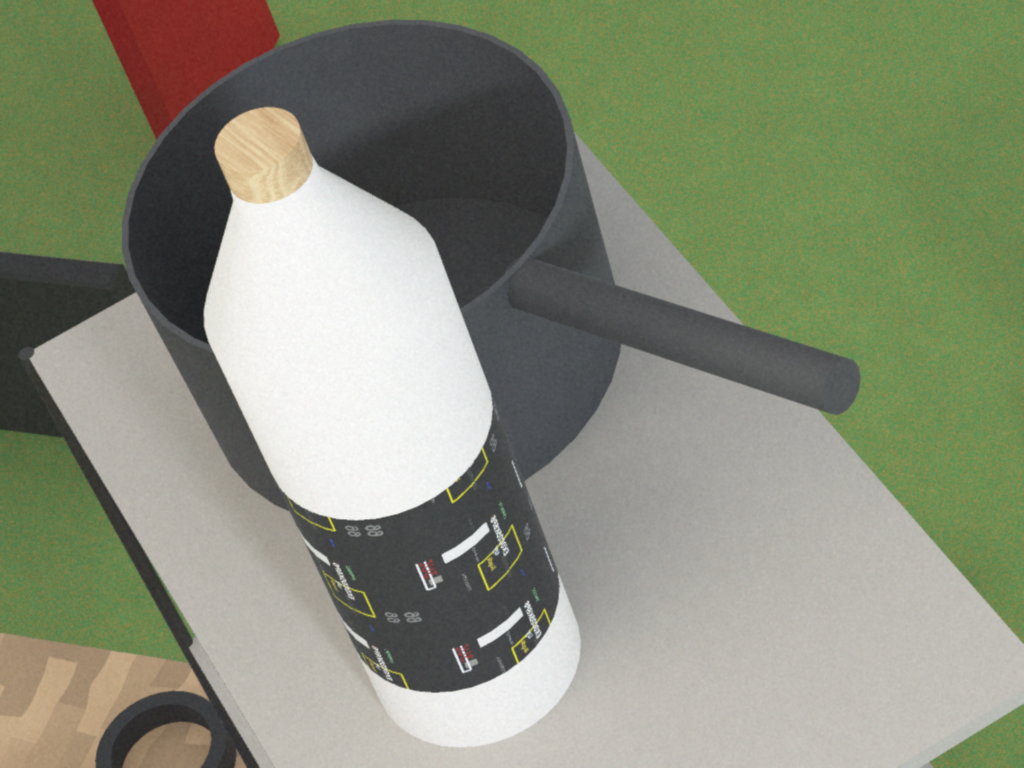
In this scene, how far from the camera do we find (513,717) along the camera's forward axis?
119.1 centimetres

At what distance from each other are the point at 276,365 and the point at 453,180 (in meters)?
0.375

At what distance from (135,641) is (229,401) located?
2047 mm

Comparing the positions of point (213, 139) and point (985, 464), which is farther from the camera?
point (985, 464)

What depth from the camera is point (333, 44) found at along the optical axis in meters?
1.328

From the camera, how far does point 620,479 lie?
1271 millimetres

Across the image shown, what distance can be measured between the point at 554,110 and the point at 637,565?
201mm

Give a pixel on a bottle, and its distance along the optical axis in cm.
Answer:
(385, 442), 105.5 cm

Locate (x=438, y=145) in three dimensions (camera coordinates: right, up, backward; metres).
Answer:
(-0.034, 0.111, -1.372)

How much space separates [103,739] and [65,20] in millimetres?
1980

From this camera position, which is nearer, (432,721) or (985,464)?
(432,721)

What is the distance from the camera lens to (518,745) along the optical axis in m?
1.195

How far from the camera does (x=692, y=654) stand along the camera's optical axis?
1.204 metres

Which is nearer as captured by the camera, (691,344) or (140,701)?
(691,344)

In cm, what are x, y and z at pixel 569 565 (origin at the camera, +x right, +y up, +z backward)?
(2.4, -7.7, -124.7)

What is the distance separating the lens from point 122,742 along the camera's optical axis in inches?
85.11

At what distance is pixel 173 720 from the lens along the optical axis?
217.7cm

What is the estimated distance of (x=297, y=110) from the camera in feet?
4.428
